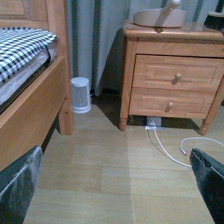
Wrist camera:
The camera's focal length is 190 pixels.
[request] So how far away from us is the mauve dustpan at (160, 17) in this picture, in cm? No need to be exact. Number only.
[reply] 73
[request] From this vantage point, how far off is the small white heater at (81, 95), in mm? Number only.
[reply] 961
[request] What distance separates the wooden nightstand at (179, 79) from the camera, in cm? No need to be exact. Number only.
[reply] 82
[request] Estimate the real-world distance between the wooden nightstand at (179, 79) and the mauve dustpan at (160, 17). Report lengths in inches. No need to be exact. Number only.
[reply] 10
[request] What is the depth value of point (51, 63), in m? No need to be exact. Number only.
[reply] 0.63
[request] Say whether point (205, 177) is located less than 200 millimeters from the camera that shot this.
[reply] yes
